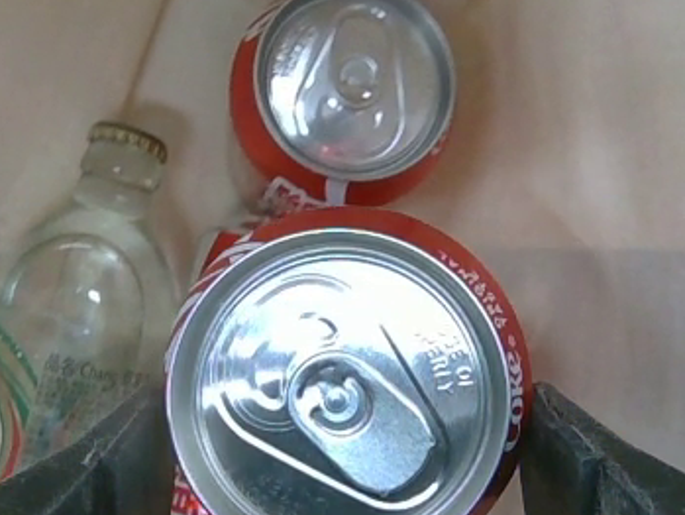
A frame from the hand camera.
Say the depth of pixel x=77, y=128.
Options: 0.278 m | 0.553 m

0.278 m

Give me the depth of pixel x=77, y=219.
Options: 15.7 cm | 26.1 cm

26.1 cm

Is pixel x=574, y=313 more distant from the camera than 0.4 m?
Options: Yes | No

No

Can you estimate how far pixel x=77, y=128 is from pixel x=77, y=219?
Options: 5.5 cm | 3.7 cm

3.7 cm

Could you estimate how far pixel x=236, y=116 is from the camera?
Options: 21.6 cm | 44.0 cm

21.6 cm

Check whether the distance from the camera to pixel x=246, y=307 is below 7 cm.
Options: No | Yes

No

